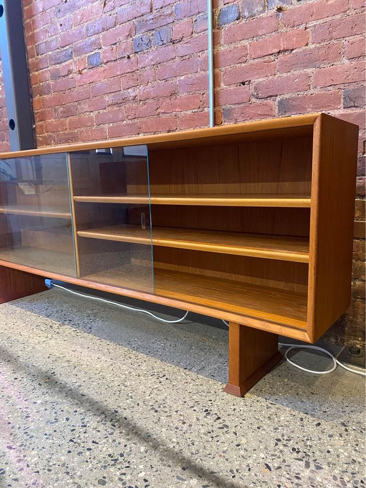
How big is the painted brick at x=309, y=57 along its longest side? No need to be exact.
21 centimeters
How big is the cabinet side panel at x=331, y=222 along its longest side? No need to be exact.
60 centimeters
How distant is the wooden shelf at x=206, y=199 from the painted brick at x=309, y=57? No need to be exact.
55 centimeters
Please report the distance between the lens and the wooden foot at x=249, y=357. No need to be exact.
163 centimeters
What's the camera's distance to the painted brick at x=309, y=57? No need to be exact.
168 centimeters
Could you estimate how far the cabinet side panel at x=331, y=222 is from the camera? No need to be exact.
146 centimeters
